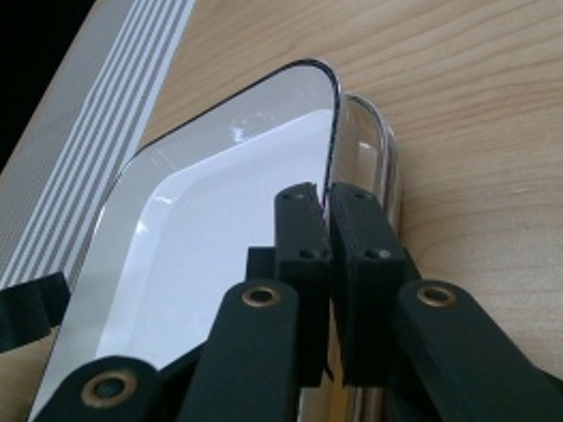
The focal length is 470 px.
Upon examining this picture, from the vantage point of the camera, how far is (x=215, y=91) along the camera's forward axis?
28.7 cm

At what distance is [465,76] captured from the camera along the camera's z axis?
0.163 meters

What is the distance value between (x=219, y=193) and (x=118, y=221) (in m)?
0.055

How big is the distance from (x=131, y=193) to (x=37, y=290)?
6.4 cm

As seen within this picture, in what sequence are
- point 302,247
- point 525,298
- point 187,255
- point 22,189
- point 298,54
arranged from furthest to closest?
1. point 22,189
2. point 298,54
3. point 187,255
4. point 525,298
5. point 302,247

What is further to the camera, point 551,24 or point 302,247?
point 551,24

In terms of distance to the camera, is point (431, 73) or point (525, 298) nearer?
point (525, 298)

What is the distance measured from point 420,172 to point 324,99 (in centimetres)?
4.4

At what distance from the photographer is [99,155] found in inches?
14.47

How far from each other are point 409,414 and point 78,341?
0.177 meters

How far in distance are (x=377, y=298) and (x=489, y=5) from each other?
0.147 metres

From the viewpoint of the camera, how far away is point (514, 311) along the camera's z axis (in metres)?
0.119

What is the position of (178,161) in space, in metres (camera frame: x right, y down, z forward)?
(-0.051, -0.025, 0.231)

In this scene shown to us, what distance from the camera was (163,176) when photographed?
23.6 cm

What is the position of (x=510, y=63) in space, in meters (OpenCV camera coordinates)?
(0.077, -0.049, 0.153)

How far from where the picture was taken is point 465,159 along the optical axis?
0.148 m

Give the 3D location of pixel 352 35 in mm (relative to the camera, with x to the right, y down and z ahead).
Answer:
(34, -84, 219)

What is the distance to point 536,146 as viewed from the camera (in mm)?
134

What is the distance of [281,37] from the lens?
0.263 metres

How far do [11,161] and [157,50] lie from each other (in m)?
0.280

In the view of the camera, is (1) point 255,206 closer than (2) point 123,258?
Yes

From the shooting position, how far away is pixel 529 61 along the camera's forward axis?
0.149 metres

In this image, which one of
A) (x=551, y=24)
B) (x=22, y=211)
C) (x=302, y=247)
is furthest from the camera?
(x=22, y=211)
